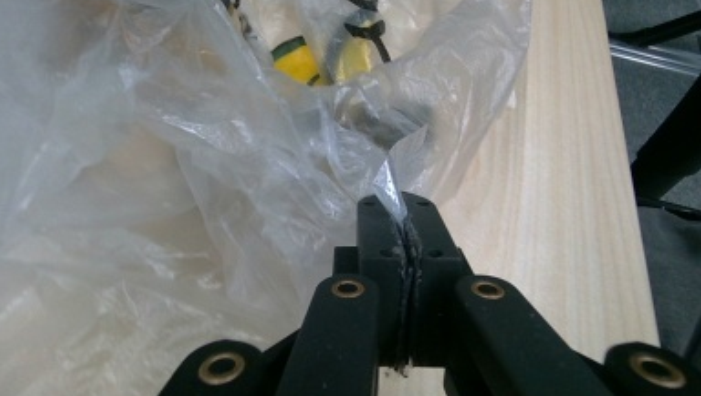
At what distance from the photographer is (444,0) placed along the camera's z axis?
196 millimetres

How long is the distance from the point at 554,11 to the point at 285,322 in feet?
0.69

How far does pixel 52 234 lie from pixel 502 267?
146 millimetres

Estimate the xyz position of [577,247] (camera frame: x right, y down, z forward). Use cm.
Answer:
(8.6, 1.9, 14.7)

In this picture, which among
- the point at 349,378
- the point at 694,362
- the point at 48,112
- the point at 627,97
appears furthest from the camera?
the point at 627,97

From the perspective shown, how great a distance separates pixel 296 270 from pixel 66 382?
0.07 meters

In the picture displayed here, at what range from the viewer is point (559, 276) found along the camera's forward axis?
14.0 centimetres

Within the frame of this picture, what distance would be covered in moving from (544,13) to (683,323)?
18.6 centimetres

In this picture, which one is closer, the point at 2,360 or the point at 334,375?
the point at 334,375

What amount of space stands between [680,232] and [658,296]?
0.06 m

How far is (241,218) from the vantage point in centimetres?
12.4

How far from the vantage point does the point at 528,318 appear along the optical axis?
2.35 inches

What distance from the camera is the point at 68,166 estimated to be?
133 millimetres

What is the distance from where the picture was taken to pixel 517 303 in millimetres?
63

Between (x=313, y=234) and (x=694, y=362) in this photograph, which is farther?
(x=694, y=362)

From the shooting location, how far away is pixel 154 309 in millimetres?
123

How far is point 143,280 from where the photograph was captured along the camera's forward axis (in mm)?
127

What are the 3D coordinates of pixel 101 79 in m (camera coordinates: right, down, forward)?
(-0.096, -0.046, 0.153)

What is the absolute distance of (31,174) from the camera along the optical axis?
129 millimetres

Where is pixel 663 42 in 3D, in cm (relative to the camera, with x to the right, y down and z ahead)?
(90.2, -44.7, 111.7)

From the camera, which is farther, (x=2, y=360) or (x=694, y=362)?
(x=694, y=362)

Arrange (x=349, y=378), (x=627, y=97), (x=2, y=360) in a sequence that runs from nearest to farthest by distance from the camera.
(x=349, y=378) → (x=2, y=360) → (x=627, y=97)

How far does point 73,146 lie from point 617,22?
1.44 meters
